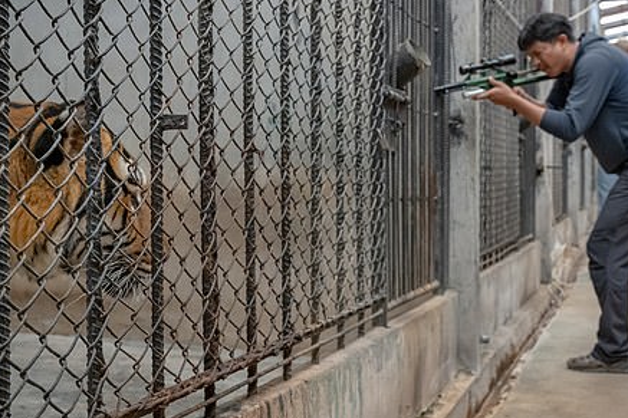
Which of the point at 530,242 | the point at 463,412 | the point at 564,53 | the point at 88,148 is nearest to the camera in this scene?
the point at 88,148

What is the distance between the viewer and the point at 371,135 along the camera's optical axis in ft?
10.5

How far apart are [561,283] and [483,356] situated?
13.3 feet

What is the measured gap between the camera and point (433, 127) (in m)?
4.12

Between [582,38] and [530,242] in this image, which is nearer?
[582,38]

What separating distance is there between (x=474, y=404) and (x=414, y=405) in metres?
0.79

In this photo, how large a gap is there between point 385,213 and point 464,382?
113 cm

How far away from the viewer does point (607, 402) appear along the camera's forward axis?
4.07 meters

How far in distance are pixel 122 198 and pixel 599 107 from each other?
2.57 m

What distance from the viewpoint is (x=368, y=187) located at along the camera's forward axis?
3.25 metres

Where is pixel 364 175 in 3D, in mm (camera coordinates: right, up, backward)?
(184, 121, -3200)

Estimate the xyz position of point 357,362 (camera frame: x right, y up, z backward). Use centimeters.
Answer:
(14, -49, -280)

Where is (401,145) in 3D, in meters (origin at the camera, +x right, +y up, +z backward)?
(0.36, 0.26, -3.62)

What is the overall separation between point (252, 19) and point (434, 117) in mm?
2000

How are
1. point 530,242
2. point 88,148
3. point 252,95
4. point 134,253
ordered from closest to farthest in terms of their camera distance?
1. point 88,148
2. point 252,95
3. point 134,253
4. point 530,242

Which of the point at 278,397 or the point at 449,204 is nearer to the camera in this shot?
the point at 278,397

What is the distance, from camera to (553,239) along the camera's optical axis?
8.63 meters

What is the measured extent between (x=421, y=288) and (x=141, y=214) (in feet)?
4.28

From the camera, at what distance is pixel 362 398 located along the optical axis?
2.85 m

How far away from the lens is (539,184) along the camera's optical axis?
7719mm

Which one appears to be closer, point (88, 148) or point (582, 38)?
point (88, 148)

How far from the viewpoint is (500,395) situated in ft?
14.6

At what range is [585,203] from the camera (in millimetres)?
15295
